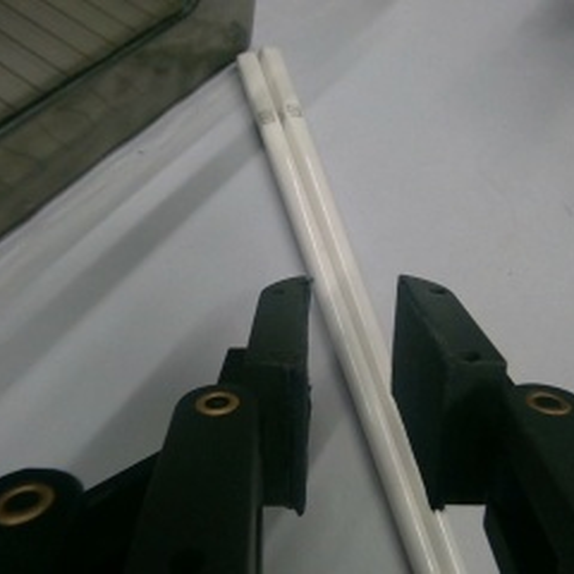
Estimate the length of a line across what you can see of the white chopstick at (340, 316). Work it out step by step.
Real size ≈ 1.4 cm
Edge pixels: (325, 322), (370, 306)
Apparent size = √((370 − 325)² + (322 − 306)²) = 48 px
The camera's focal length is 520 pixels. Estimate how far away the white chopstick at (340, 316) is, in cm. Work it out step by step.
Distance from the camera = focal length × real size ÷ apparent size = 520 × 1.4 ÷ 48 = 15.2 cm
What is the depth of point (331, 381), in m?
0.13
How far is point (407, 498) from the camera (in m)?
0.12
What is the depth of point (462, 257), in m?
0.16
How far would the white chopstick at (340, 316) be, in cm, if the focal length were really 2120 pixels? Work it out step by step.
Distance from the camera = focal length × real size ÷ apparent size = 2120 × 1.4 ÷ 48 = 61.8 cm
